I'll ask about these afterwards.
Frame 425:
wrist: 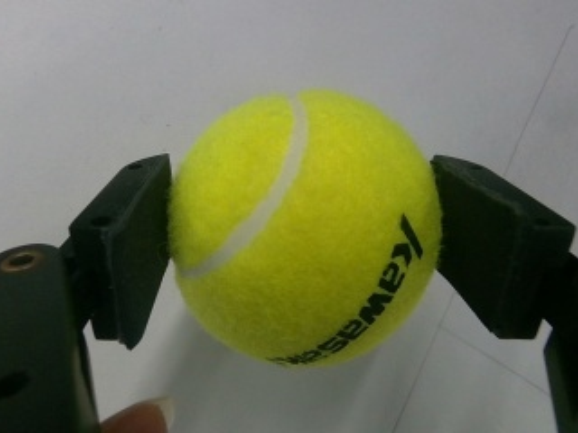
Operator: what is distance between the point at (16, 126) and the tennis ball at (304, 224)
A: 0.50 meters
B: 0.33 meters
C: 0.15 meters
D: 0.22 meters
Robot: C
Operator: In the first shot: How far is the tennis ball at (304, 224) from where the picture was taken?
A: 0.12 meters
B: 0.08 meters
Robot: B
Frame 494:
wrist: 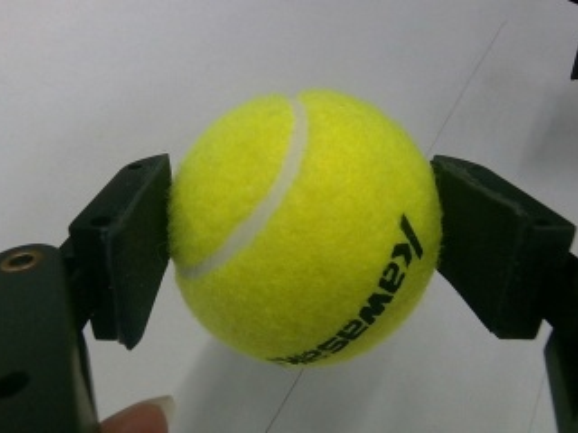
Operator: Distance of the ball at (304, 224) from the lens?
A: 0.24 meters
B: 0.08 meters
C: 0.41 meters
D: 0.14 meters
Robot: B
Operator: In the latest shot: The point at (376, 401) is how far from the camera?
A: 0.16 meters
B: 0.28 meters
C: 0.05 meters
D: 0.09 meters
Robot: A
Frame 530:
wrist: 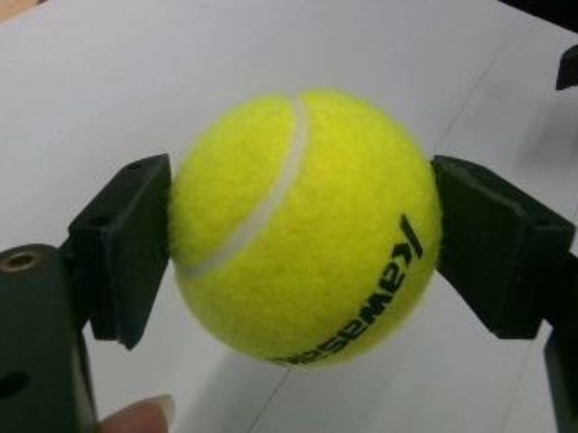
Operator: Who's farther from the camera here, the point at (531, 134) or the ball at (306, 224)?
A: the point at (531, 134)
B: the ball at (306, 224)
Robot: A
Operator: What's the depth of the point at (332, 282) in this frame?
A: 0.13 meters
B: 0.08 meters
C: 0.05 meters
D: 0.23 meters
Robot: B
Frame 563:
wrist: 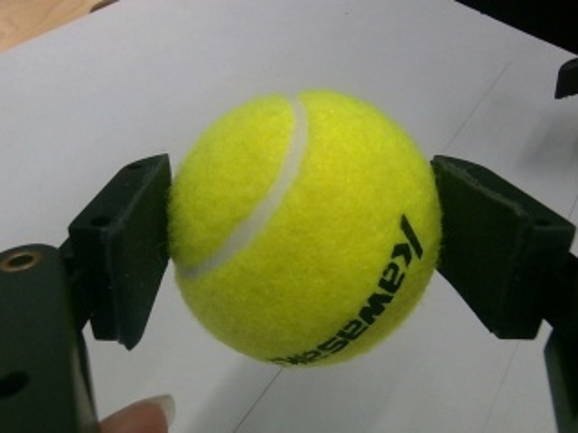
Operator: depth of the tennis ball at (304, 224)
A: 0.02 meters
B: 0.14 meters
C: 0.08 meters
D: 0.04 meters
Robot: C
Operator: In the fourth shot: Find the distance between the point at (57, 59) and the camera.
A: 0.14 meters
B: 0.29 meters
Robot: B
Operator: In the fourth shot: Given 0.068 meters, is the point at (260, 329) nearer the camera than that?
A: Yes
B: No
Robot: B
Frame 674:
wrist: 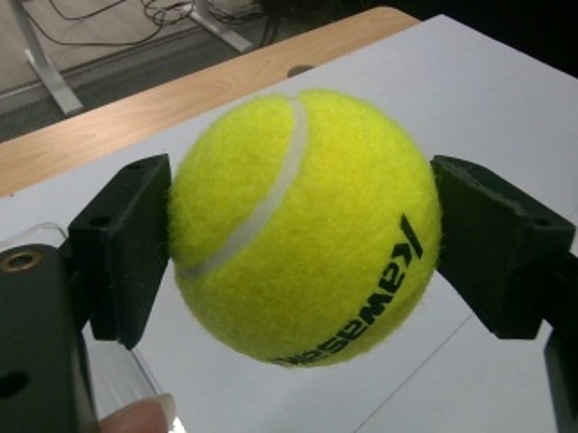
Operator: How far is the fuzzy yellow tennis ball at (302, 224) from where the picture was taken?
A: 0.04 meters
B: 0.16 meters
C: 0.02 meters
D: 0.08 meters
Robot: D
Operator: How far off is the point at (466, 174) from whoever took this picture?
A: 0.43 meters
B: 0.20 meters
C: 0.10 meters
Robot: C
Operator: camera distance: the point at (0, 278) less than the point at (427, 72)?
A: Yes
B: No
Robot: A
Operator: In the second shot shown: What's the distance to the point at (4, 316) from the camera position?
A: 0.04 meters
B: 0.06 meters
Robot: B
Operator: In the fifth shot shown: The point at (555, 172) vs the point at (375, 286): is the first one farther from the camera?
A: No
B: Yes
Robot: B
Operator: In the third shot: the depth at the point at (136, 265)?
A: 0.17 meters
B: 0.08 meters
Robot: B
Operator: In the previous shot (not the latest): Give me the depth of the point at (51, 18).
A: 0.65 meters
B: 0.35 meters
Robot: B
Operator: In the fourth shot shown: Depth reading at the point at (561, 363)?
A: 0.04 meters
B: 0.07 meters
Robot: B
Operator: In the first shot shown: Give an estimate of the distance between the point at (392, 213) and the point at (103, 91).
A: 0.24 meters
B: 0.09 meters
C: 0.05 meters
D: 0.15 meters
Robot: D
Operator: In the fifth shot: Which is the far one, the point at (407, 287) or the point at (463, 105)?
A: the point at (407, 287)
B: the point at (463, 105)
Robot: B
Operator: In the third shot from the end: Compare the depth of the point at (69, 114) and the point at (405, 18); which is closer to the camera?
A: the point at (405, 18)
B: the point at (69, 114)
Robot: B
